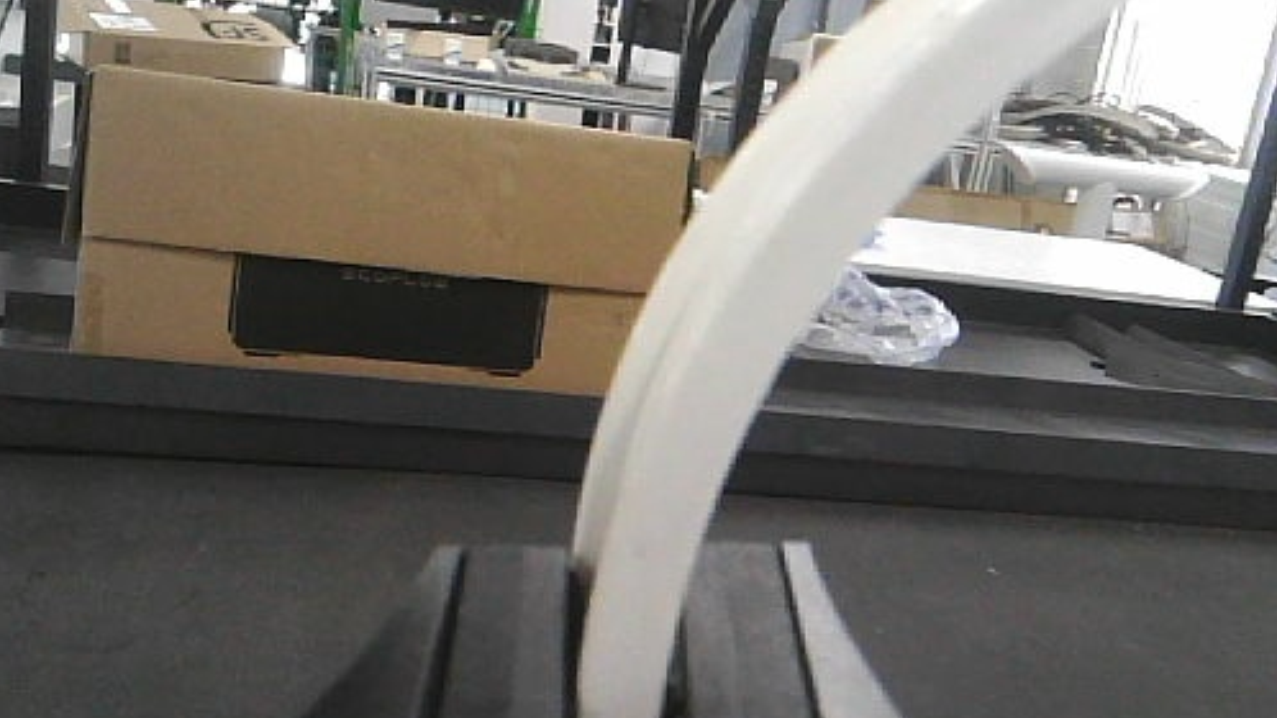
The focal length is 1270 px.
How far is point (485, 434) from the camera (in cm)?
98.3
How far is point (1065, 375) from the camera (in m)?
1.795
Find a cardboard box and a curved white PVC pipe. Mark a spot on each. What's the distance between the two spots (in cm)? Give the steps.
Cardboard box: pixel (270, 229), depth: about 93.1 cm
Curved white PVC pipe: pixel (1003, 3), depth: about 8.2 cm
Gap across the image: about 26.6 cm
Depth gap = 93.1 - 8.2 = 84.9 cm
Straight-line distance = sqrt(gap across the image^2 + depth gap^2) = sqrt(26.6^2 + 84.9^2) = 89.0 cm
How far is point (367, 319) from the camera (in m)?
0.962
